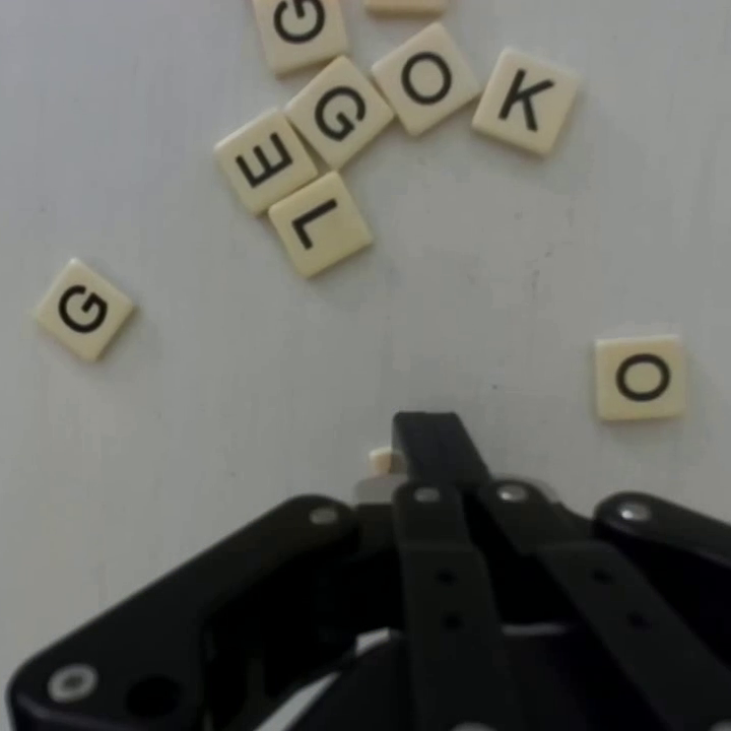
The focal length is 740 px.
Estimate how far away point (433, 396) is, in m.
0.175
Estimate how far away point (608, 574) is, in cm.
9.8
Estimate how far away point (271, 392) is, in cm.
17.8
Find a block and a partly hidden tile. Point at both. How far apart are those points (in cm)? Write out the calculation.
Block: at (530, 92), depth ~ 16.2 cm
Partly hidden tile: at (340, 113), depth ~ 16.6 cm
Gap across the image ~ 4.1 cm
Depth gap = 16.6 - 16.2 = 0.4 cm
Straight-line distance = sqrt(gap across the image**2 + depth gap**2) = sqrt(4.1**2 + 0.4**2) = 4.1 cm
